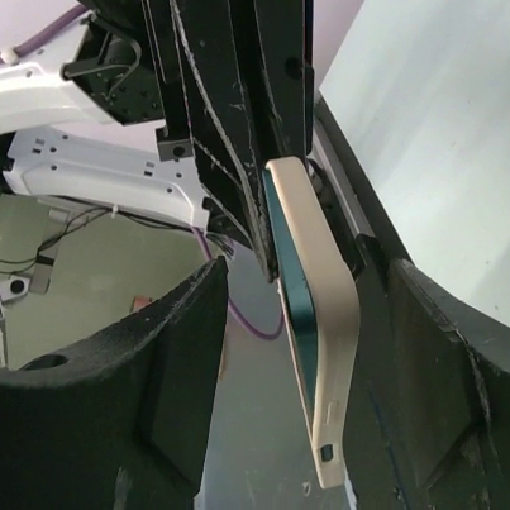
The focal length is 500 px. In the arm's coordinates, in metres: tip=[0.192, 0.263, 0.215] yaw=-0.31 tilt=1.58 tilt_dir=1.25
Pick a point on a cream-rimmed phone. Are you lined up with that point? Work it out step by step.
Cream-rimmed phone: pixel (315, 281)
Going straight down, the gripper lands at: (307, 265)
Gap right in the picture ~ 0.010 m
Gap up in the picture ~ -0.012 m
Picture right, in the arm's axes = (cos(yaw), sin(yaw)) = (cos(-0.31), sin(-0.31)) = (0.952, -0.305)
Picture up, in the arm's axes = (-sin(yaw), cos(yaw)) = (0.305, 0.952)
Move = gap right * picture right + gap up * picture up = 0.010 * (0.952, -0.305) + (-0.012) * (0.305, 0.952) = (0.006, -0.014) m
New position = tip + move = (0.192, 0.263) + (0.006, -0.014) = (0.198, 0.249) m
Length of the move = sqrt(0.006**2 + (-0.014)**2) = 0.015 m
Lined up (within 0.02 m)? 0.015 < 0.02, so yes
